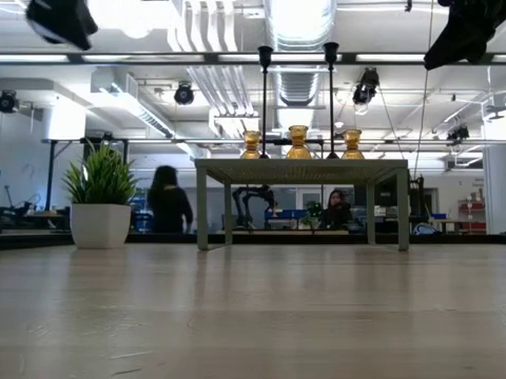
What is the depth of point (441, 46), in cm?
51.5
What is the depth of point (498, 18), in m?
0.490
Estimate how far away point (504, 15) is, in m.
0.498
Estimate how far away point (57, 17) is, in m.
0.361
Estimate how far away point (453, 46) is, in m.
0.507
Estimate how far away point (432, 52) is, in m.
0.522
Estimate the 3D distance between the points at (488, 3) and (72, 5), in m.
0.489
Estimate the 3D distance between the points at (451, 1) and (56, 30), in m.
0.550
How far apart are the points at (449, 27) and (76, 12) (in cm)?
48.7
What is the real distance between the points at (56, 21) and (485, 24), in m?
0.571
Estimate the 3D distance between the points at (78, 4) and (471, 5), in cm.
49.5
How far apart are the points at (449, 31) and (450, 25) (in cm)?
0.7
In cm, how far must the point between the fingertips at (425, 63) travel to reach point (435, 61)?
2.1
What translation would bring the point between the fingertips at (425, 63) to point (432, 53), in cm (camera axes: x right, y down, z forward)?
0.2, -0.8, -2.2
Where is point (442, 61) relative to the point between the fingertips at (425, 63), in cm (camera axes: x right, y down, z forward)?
2.8, -0.5, 0.4
